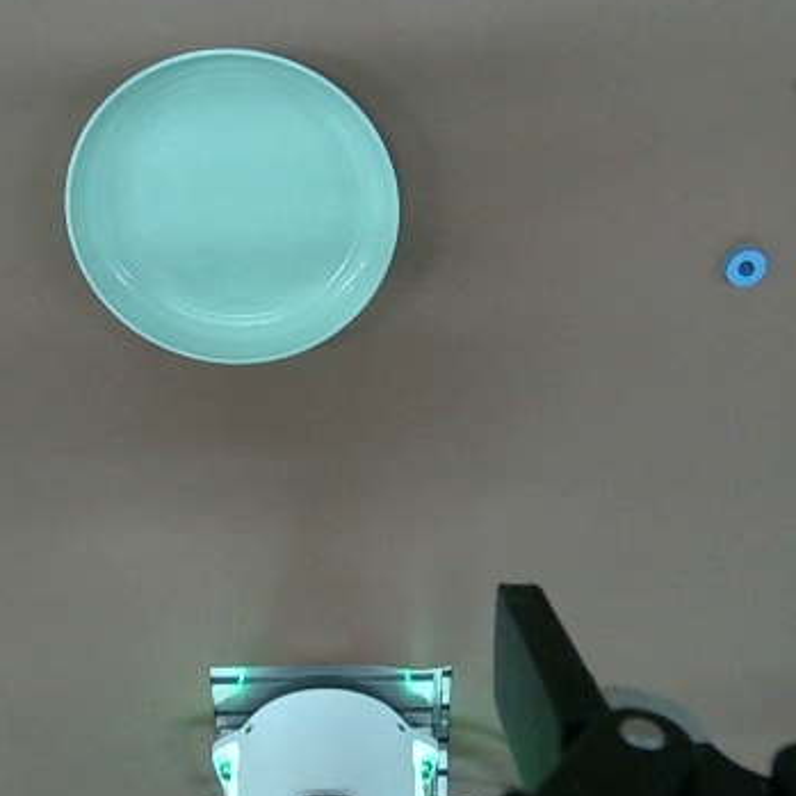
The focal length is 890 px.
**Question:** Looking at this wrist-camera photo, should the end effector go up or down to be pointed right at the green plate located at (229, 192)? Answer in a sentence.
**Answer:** Nudge it up.

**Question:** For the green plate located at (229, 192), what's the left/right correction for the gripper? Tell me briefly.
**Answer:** Should be 3.0 cm to the left.

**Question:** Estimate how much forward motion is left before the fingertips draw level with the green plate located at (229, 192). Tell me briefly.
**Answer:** 38.6 cm ahead.

